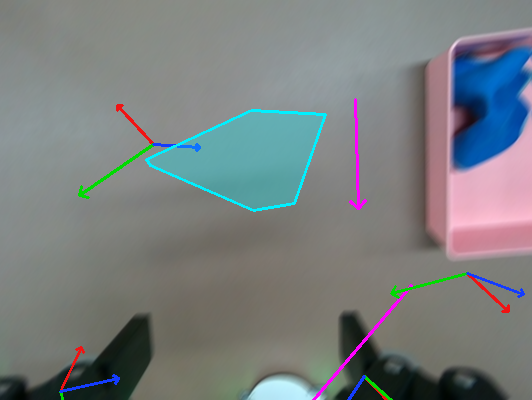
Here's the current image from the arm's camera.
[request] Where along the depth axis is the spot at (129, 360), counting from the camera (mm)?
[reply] 126 mm.
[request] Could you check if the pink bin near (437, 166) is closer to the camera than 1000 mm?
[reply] Yes.
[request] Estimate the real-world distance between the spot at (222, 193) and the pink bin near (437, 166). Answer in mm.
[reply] 377 mm.
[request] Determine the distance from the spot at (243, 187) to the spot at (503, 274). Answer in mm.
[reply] 527 mm.
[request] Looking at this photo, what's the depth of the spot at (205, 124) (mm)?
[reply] 582 mm.
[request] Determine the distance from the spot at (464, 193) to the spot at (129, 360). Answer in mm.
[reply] 621 mm.
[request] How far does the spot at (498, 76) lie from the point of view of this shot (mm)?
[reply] 477 mm.
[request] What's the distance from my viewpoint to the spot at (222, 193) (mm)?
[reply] 611 mm.
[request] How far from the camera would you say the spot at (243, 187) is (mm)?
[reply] 606 mm.
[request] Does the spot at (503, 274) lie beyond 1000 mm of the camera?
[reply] No.
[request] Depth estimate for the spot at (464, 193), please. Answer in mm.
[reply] 583 mm.
